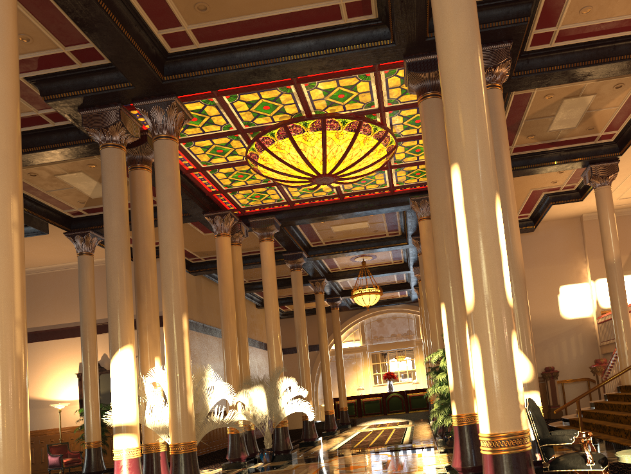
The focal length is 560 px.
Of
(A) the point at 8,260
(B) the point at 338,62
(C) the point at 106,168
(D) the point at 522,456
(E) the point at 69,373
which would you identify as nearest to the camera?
(D) the point at 522,456

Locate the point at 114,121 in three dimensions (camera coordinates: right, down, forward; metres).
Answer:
(-2.92, -1.62, 8.86)

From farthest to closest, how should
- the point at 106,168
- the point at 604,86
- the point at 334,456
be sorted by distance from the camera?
the point at 334,456 → the point at 604,86 → the point at 106,168

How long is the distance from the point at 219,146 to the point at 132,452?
5.79 meters

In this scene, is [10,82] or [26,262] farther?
[26,262]

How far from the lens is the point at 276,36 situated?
26.7 feet

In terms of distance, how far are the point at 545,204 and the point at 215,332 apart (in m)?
11.8

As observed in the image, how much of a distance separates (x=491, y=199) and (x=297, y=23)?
4.76 m

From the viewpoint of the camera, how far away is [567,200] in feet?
49.2

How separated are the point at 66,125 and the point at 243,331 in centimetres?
594

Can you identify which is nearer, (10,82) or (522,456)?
(522,456)

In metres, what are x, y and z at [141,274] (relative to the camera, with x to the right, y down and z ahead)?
(-2.76, 0.62, 9.19)

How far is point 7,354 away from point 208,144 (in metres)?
6.88

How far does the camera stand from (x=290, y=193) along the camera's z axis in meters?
13.6

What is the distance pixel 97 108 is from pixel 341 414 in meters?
18.2

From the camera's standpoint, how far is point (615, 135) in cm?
1187

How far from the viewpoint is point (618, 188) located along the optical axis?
50.8 feet

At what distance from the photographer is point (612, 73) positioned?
902 cm

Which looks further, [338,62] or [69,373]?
[69,373]

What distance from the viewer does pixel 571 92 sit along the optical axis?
10.1 metres

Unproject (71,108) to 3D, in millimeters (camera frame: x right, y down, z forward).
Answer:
(-3557, -1806, 8939)

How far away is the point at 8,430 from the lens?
4.43 meters

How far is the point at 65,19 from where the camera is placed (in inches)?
301
